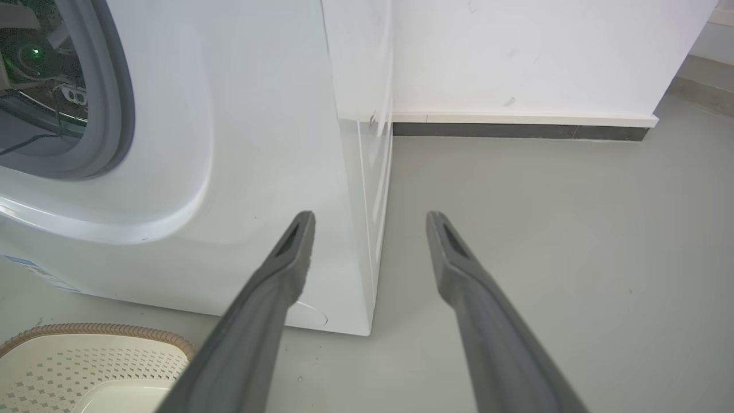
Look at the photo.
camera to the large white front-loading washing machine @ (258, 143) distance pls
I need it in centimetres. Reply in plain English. The large white front-loading washing machine @ (258, 143) has a depth from the camera of 18.3 centimetres.
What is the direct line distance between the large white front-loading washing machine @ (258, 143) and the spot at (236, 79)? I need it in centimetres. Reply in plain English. Measured point to point, the large white front-loading washing machine @ (258, 143) and the spot at (236, 79) are 4.1 centimetres apart.
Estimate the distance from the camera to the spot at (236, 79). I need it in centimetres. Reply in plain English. The camera is separated from the spot at (236, 79) by 15.3 centimetres.
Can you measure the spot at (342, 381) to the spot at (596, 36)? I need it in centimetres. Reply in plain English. The distance separating the spot at (342, 381) and the spot at (596, 36) is roughly 86.4 centimetres.
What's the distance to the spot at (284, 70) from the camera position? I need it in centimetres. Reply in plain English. The range from the camera to the spot at (284, 70) is 14.7 centimetres.
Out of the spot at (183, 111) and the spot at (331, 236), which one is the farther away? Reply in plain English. Of the spot at (183, 111) and the spot at (331, 236), the more distant from the viewpoint is the spot at (331, 236).
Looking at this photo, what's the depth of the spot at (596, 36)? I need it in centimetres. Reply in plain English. The camera's distance to the spot at (596, 36) comes out to 60.5 centimetres.
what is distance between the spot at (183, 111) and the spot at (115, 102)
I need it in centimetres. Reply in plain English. A string stretched from the spot at (183, 111) to the spot at (115, 102) would measure 5.3 centimetres.
